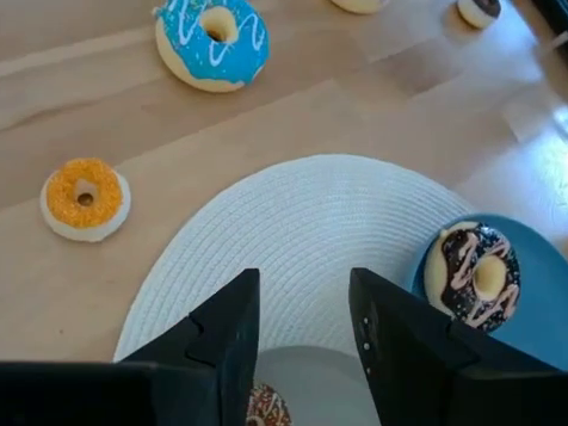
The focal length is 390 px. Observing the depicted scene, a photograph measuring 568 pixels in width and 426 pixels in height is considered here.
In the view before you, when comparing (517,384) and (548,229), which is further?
(548,229)

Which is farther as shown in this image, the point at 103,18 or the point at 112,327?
the point at 103,18

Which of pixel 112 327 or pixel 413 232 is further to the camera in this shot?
pixel 413 232

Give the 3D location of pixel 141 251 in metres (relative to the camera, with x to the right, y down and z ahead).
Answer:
(-0.090, 0.024, 0.238)

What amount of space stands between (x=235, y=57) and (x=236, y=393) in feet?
0.818

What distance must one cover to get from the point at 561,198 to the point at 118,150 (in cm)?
45.2

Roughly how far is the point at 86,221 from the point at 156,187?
2.16 inches

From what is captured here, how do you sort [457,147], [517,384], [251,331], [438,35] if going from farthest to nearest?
[438,35] > [457,147] > [251,331] > [517,384]

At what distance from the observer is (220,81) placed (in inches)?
10.76

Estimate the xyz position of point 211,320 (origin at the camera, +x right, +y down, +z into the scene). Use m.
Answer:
(-0.014, 0.020, 0.071)

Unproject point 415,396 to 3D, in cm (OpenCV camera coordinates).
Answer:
(2.3, 3.2, 6.9)

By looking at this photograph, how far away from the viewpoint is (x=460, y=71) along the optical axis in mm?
430

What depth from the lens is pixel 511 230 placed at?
0.331 m

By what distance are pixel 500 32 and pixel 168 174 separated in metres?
0.454

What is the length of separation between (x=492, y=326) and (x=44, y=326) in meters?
0.294

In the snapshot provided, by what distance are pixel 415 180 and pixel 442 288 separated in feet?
0.358

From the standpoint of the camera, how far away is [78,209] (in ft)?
0.693

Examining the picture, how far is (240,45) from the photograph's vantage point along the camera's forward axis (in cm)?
27.9

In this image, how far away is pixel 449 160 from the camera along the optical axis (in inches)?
15.00

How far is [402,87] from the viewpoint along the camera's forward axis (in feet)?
1.261

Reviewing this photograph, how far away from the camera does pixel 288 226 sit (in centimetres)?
28.4

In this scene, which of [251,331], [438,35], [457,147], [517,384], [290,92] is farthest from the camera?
[438,35]

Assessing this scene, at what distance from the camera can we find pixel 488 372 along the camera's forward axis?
0.179 feet
